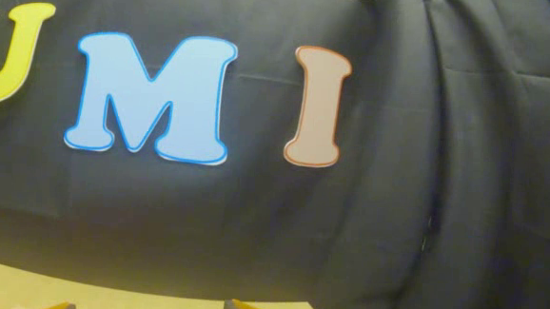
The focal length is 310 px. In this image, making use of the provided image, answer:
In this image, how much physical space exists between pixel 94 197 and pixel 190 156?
0.228 m

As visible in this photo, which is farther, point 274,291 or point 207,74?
point 274,291

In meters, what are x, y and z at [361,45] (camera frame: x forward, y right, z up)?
(0.754, 0.259, 0.322)

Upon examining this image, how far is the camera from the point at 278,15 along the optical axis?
0.682 m

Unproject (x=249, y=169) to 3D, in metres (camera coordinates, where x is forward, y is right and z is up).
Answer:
(0.646, -0.054, -0.036)

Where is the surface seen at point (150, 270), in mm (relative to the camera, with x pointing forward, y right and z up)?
(587, -259, -296)

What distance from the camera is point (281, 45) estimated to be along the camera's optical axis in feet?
2.217

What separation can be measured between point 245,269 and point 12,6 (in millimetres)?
956

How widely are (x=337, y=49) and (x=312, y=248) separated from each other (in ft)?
1.795

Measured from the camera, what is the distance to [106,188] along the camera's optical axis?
54.8 cm

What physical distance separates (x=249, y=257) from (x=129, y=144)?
1.280 feet

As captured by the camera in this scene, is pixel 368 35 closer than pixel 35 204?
No

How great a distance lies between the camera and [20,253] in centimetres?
47.6

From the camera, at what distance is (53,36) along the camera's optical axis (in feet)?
1.667

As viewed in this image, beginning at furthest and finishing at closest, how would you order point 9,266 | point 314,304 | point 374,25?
point 374,25 > point 314,304 > point 9,266

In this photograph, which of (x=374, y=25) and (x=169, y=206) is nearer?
(x=169, y=206)

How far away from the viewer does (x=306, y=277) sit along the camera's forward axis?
2.350 feet

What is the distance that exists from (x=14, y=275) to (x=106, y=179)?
351 millimetres

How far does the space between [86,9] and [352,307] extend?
3.499ft

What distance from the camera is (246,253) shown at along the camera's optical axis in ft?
2.159

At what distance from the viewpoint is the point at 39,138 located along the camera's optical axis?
49.7 centimetres

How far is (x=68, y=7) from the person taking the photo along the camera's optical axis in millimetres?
520

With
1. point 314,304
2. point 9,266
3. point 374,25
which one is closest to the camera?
point 9,266
